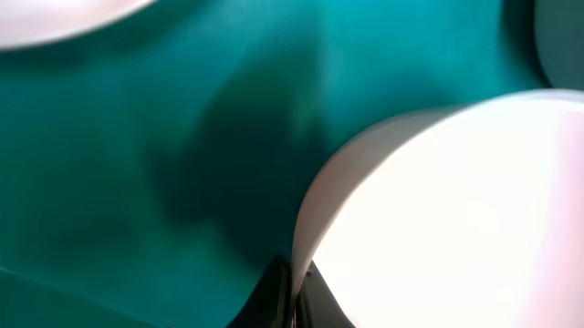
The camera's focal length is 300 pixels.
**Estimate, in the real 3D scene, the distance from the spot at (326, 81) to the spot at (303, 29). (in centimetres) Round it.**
roughly 2 centimetres

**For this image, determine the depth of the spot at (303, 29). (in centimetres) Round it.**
roughly 10 centimetres

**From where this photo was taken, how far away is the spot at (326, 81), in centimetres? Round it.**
roughly 10 centimetres

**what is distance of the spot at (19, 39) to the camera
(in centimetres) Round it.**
roughly 7 centimetres

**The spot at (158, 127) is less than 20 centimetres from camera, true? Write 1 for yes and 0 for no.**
1

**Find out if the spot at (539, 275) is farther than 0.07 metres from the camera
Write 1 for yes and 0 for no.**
1

